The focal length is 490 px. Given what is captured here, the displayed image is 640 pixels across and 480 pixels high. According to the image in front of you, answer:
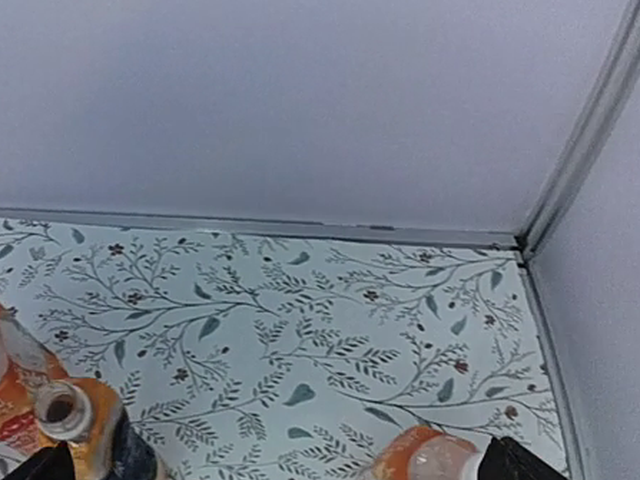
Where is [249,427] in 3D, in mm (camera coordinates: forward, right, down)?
(425, -62, 173)

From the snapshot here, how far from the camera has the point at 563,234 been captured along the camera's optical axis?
582 mm

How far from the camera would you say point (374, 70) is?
45.1cm

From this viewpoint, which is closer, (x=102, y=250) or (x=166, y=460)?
(x=166, y=460)

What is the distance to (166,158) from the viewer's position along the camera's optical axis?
520mm

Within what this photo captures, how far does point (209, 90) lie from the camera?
1.501ft

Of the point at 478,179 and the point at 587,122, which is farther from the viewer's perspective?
the point at 478,179

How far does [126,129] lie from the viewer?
486 mm

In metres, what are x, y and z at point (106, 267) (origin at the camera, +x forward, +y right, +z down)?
(0.517, -0.241, 0.032)

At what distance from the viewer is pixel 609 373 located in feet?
1.527

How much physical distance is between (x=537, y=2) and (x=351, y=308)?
36.7 centimetres

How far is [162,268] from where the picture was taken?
1.729ft

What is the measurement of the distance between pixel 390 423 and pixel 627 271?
0.297m

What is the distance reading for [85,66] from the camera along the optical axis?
1.384 ft

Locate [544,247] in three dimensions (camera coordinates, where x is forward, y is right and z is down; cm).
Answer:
(62.2, 30.8, 1.1)

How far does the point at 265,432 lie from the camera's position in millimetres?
425

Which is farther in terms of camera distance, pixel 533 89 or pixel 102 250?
pixel 102 250

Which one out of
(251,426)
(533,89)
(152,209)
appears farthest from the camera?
(152,209)

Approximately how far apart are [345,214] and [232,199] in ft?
0.455

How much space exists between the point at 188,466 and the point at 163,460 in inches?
0.90

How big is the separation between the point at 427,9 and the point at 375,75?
0.084 m

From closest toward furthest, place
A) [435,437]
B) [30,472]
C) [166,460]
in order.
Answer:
[30,472]
[435,437]
[166,460]

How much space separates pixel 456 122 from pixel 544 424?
0.334 metres
